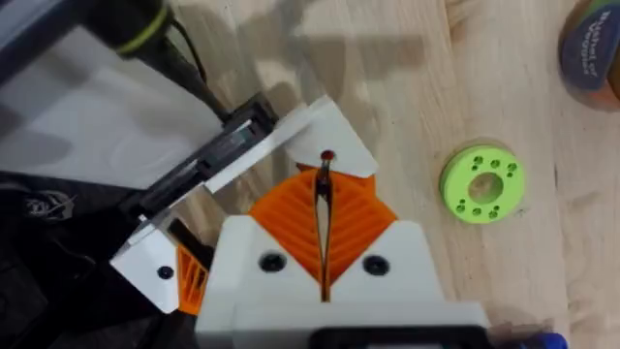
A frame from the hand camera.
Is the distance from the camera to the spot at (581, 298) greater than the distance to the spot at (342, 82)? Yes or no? Yes
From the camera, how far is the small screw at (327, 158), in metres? 0.209 metres
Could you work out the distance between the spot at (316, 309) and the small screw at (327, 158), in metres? 0.119 metres
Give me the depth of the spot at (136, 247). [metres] 0.215 metres
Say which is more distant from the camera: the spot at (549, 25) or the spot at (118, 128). The spot at (549, 25)
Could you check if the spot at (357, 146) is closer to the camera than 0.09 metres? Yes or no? No
